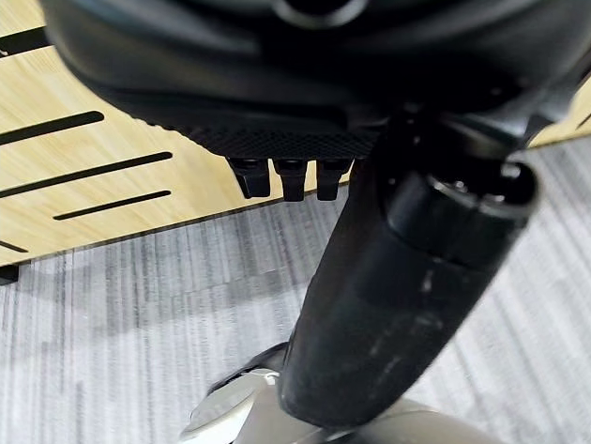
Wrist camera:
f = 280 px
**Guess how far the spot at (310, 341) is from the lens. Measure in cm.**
about 7.4 centimetres

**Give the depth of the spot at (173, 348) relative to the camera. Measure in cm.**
about 66.9 centimetres

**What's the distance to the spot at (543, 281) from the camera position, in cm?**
about 64.8 centimetres

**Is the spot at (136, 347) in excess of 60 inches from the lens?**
nope

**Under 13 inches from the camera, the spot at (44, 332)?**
nope

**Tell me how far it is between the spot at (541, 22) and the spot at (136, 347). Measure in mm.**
about 827 millimetres

